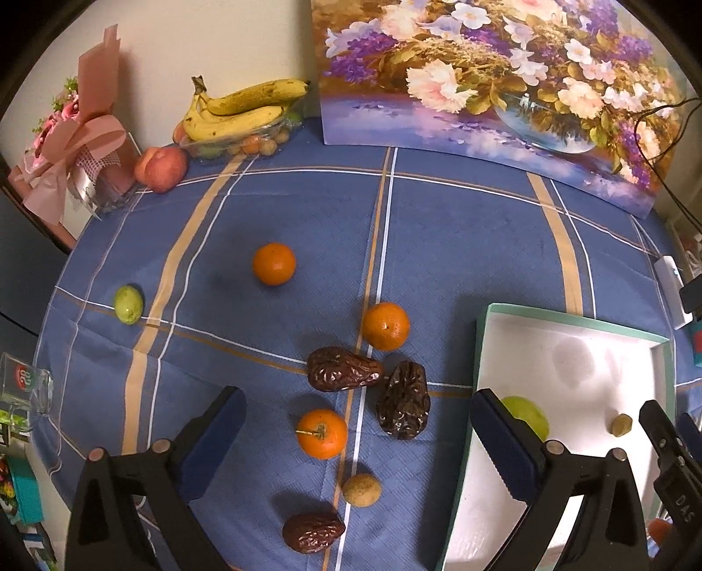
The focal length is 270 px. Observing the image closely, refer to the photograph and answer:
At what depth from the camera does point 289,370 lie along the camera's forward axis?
0.679ft

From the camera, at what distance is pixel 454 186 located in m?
0.273

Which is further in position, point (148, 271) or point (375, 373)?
point (148, 271)

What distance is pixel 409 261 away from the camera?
23.6cm

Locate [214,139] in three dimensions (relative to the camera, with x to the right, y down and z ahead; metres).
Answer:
(-0.198, -0.238, 0.288)

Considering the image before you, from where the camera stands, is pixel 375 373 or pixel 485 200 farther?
pixel 485 200

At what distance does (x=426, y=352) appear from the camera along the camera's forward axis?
0.675ft

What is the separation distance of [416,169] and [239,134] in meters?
0.243

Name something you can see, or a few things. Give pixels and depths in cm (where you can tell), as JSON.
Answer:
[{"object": "peach", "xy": [160, 168], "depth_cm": 28.8}, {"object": "blue checked tablecloth", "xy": [461, 229], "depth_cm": 24.7}, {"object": "dark wrinkled date", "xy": [313, 533], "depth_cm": 13.4}, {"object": "flower painting", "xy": [483, 79]}, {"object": "small tan round fruit", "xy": [361, 490], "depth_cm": 15.1}, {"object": "small green fruit", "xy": [128, 304], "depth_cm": 21.6}]

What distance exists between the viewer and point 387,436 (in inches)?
7.18

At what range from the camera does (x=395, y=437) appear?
16.8 centimetres

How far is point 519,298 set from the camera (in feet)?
0.701

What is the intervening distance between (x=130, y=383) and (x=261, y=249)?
20.5 centimetres

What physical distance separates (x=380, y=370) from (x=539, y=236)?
0.746 feet

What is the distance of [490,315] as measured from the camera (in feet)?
0.643

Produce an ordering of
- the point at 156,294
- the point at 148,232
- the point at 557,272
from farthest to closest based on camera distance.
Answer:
the point at 148,232 → the point at 156,294 → the point at 557,272

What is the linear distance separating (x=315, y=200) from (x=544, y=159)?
12.62 inches

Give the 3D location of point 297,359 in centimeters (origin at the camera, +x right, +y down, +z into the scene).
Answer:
(-4.6, 4.1, 21.0)
